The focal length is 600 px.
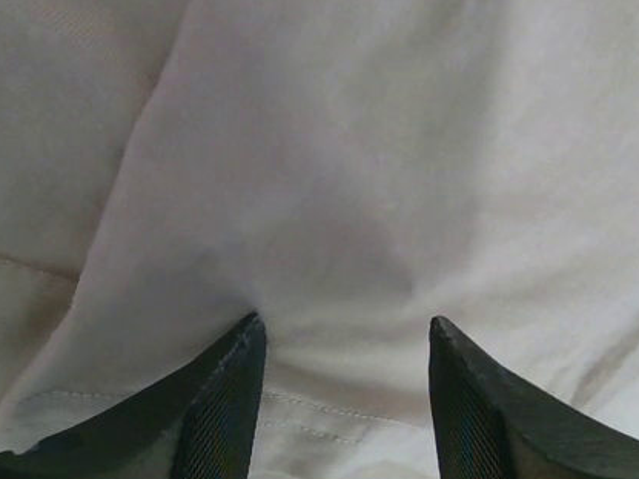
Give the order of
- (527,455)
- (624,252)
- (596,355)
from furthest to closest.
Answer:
(596,355) > (624,252) > (527,455)

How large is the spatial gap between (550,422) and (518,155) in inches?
3.41

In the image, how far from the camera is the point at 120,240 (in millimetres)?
126

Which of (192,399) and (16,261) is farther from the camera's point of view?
(16,261)

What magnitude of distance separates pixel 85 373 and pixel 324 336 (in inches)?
2.26

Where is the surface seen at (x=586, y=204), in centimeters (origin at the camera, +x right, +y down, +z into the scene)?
(7.6, -1.0, 16.7)

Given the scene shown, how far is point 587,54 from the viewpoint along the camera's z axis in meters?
0.146

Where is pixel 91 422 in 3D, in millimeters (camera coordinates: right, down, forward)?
(-32, 26, 84)

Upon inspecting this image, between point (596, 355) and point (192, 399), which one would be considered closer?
point (192, 399)

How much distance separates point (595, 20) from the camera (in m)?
0.142

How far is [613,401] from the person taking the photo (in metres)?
0.220

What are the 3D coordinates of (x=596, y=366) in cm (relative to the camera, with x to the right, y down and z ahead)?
(9.7, 4.4, 20.4)

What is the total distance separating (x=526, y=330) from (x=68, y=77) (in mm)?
144

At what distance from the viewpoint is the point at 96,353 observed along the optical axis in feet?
0.442

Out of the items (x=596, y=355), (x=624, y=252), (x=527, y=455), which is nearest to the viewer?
(x=527, y=455)

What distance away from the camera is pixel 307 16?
0.118 metres

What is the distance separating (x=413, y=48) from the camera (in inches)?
5.09

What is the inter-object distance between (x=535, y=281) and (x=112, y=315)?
0.117 m

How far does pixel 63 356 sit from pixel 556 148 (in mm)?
131

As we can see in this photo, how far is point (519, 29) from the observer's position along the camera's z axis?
0.135 meters

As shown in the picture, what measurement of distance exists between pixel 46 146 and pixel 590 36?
0.125 metres

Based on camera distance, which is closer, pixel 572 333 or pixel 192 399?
pixel 192 399

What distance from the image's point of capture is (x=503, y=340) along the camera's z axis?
0.182m
